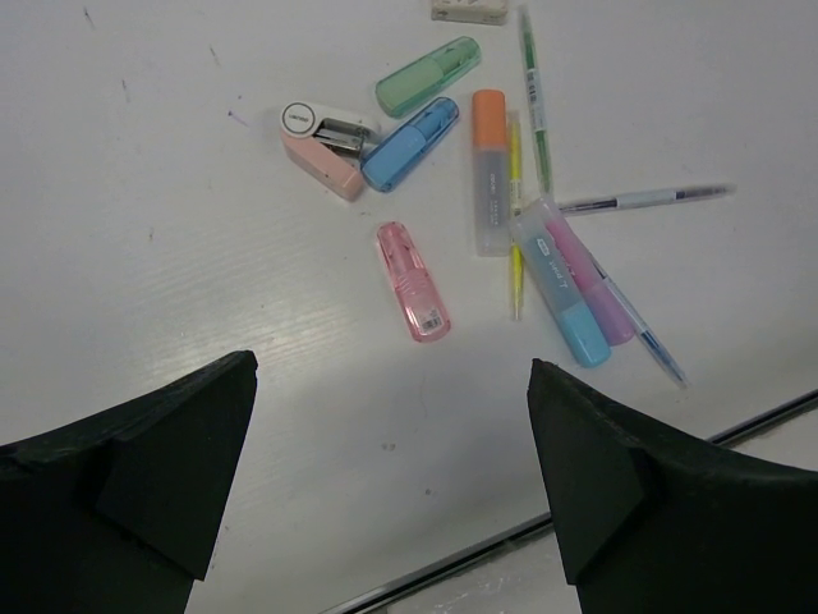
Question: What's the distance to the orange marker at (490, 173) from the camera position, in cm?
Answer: Roughly 34.9 cm.

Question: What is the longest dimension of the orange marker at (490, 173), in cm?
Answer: Roughly 11.7 cm.

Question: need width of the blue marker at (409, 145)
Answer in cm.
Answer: Roughly 2.5 cm.

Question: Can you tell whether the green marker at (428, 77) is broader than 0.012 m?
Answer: Yes.

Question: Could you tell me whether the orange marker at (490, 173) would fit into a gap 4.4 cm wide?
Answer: Yes.

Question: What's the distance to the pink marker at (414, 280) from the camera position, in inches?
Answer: Roughly 13.3 in.

